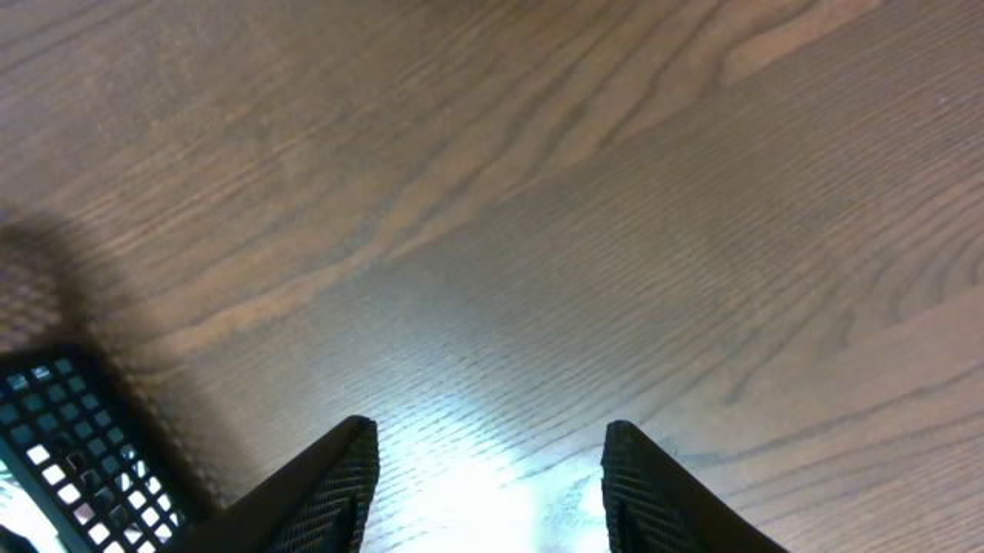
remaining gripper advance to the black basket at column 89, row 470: 12.0cm
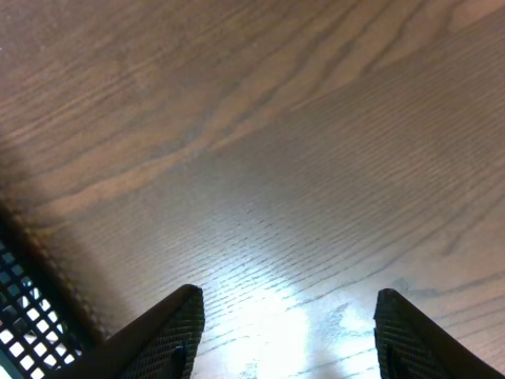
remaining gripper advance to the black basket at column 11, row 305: 12.3cm
